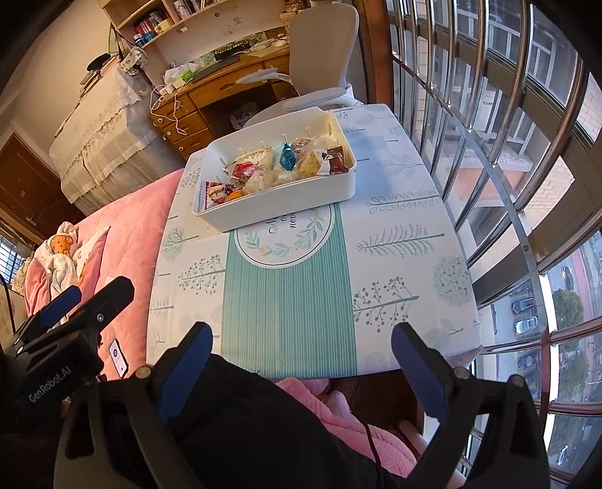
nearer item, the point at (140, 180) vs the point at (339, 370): point at (339, 370)
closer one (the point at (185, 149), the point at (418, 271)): point at (418, 271)
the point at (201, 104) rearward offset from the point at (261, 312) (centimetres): 69.3
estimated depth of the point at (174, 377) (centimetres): 7.1
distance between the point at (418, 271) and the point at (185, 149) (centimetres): 166.8
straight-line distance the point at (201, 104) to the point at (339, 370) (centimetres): 149.3
